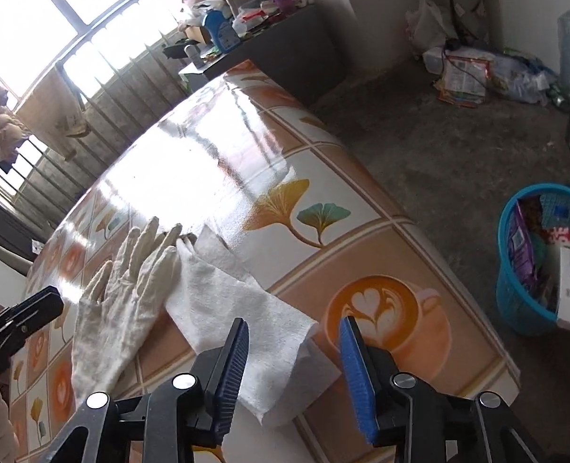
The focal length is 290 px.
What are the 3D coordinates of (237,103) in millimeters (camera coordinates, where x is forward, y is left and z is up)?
(338, 60, 162)

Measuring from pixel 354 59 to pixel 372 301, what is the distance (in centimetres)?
133.2

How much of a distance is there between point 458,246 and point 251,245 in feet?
1.882

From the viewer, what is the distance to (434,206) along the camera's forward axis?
2.189 ft

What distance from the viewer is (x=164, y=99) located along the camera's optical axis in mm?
2051

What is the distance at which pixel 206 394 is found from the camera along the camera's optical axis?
0.072m

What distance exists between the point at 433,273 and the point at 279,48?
1115 millimetres

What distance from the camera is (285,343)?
126 mm

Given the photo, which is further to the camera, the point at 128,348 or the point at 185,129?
the point at 185,129

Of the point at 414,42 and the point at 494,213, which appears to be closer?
the point at 494,213

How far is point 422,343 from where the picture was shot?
108 mm

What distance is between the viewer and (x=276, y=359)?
12.3 cm

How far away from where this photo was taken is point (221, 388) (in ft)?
0.246

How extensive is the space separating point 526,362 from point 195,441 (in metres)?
0.616

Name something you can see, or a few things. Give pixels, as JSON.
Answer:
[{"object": "plastic mesh basket", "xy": [519, 304]}]

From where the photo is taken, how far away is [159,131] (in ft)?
1.417

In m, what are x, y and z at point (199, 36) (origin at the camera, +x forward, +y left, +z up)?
(1.303, 0.481, 1.094)

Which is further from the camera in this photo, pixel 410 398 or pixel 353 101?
pixel 353 101
